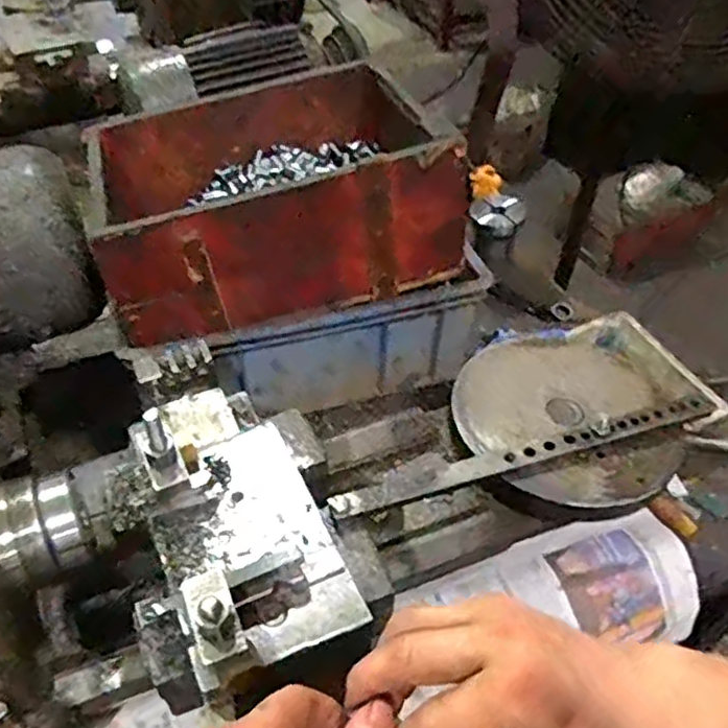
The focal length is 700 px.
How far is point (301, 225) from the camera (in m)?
0.677
